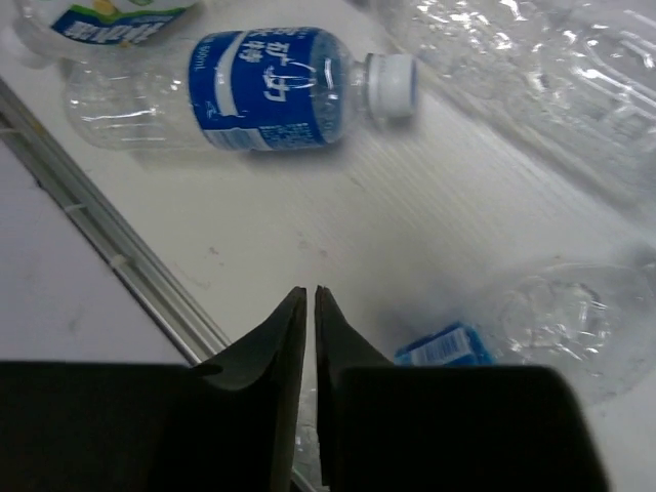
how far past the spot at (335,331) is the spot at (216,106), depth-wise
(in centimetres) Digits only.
10
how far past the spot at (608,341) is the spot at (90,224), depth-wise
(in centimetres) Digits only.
11
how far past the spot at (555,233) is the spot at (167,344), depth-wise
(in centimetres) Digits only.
10
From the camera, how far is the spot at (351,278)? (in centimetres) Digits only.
27
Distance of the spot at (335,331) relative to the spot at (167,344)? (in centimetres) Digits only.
26
